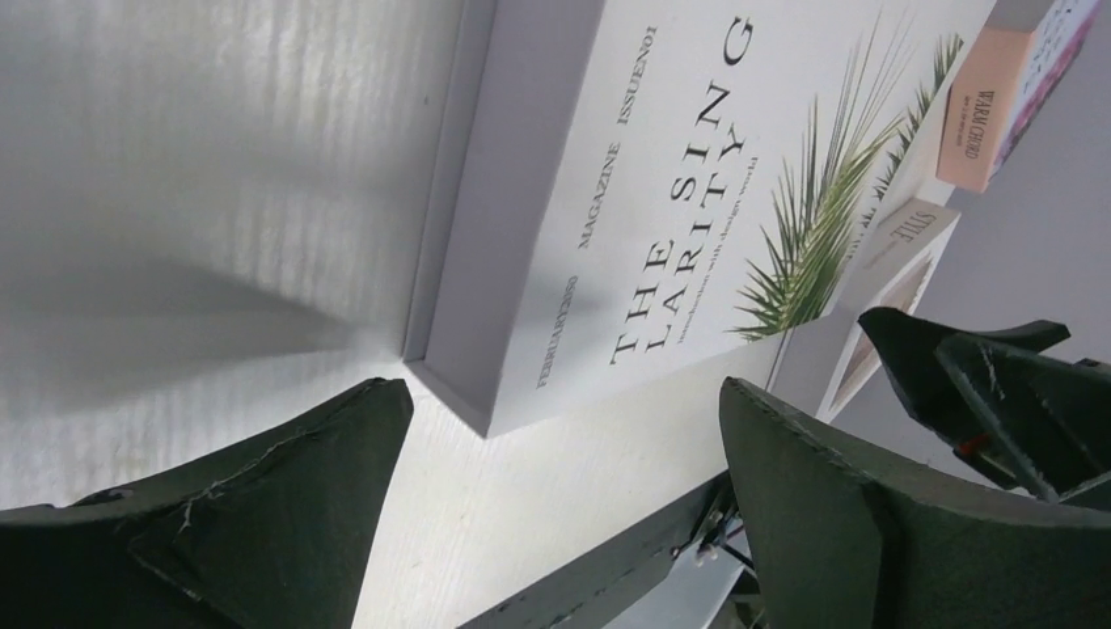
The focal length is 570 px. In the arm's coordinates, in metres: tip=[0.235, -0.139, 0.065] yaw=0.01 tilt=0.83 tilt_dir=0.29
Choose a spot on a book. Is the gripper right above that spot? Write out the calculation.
Book: at (692, 134)
Where the gripper would land: (535, 375)
Error right in the image ~ 0.057 m
Error up in the image ~ 0.052 m
Image right, in the arm's axes = (cos(yaw), sin(yaw)) = (cos(0.01), sin(0.01)) = (1.000, 0.010)
Image up, in the arm's axes = (-sin(yaw), cos(yaw)) = (-0.010, 1.000)
Move = error right * image right + error up * image up = 0.057 * (1.000, 0.010) + 0.052 * (-0.010, 1.000) = (0.056, 0.053) m
New position = tip + move = (0.235, -0.139) + (0.056, 0.053) = (0.291, -0.086) m
Distance to move = sqrt(0.056**2 + 0.053**2) = 0.077 m
Lined up (within 0.02 m)? 0.077 >= 0.02, so no
